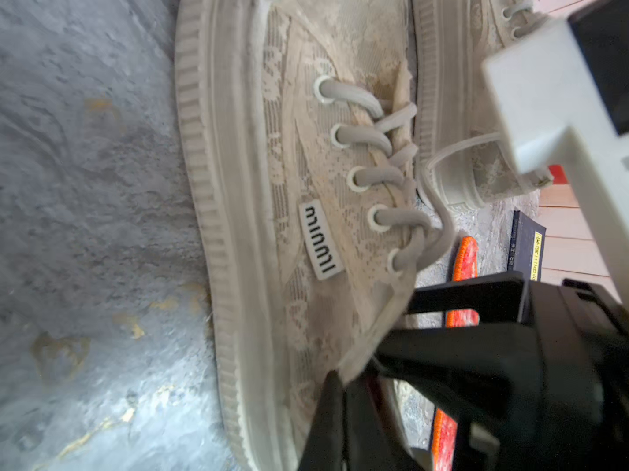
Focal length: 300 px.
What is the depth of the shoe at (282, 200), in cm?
10.6
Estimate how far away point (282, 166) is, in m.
0.097
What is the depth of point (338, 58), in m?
0.114
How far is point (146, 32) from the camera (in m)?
0.102
